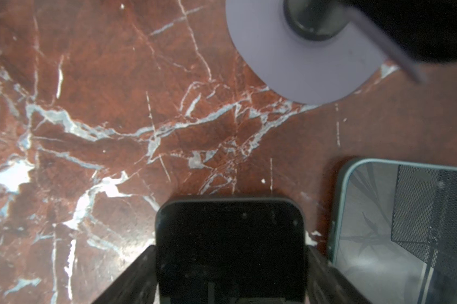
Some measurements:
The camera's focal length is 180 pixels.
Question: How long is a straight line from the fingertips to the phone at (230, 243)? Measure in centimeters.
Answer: 1.3

